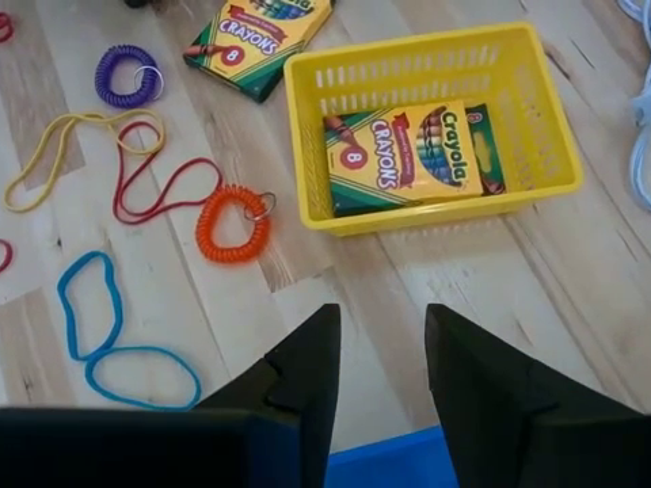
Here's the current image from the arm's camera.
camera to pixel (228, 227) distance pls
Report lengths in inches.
11.8 inches.

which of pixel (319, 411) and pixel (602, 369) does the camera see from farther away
Pixel (602, 369).

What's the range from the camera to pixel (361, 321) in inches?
10.8 inches.

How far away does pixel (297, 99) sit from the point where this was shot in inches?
10.4 inches.

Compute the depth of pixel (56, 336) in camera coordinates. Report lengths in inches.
11.4 inches.

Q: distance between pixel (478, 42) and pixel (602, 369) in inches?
8.3 inches.

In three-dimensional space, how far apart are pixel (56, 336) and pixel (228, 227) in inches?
5.2 inches.

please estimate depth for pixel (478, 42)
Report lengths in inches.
10.5 inches.

